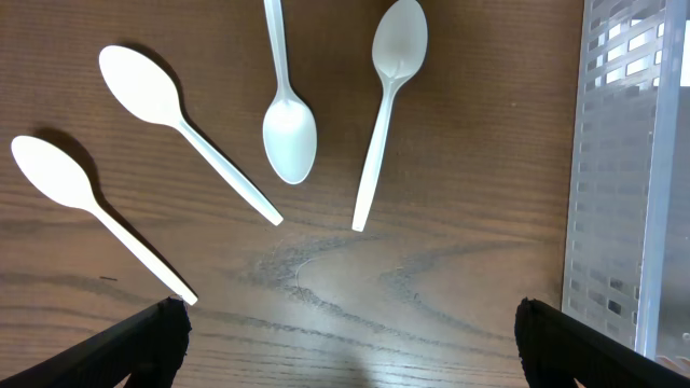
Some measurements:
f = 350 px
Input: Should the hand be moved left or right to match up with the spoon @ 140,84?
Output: left
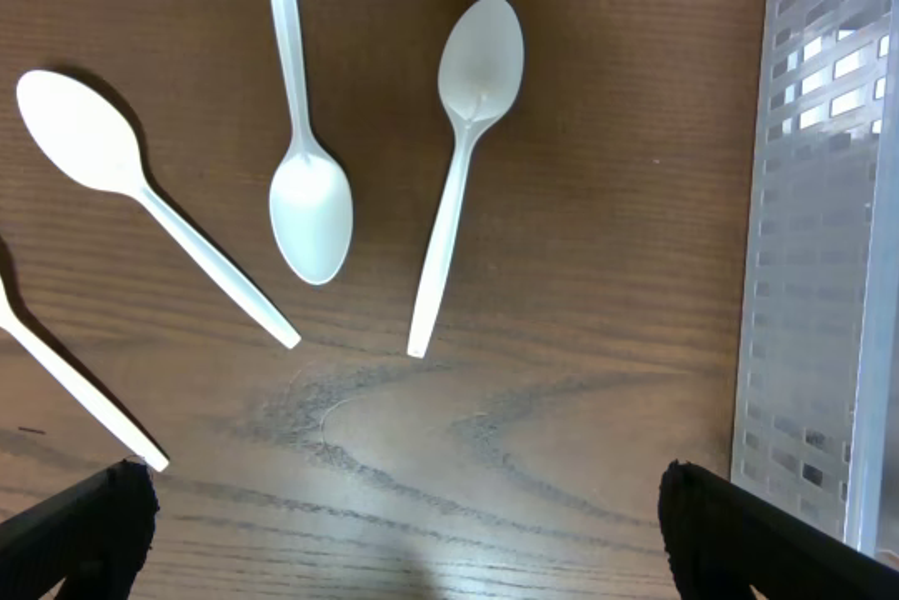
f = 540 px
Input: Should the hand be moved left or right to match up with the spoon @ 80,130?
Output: left
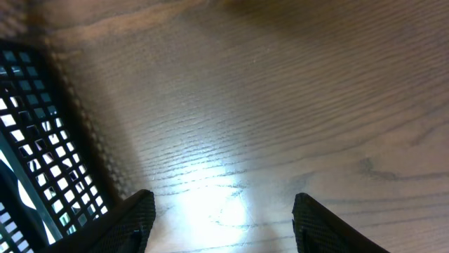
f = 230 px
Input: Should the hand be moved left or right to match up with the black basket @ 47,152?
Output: left
